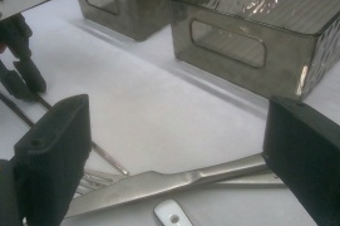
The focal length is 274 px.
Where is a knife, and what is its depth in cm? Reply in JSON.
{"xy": [170, 183], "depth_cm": 19.3}
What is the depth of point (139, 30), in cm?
36.5
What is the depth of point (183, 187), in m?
0.193
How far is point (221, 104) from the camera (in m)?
0.263
